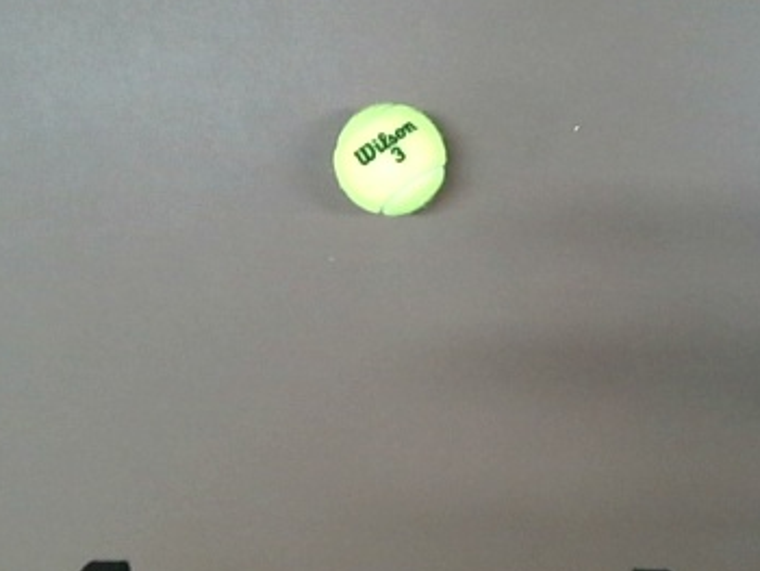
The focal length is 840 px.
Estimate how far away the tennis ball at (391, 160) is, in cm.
50.5
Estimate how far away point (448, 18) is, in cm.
54.1
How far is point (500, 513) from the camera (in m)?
0.60
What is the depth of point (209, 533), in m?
0.61
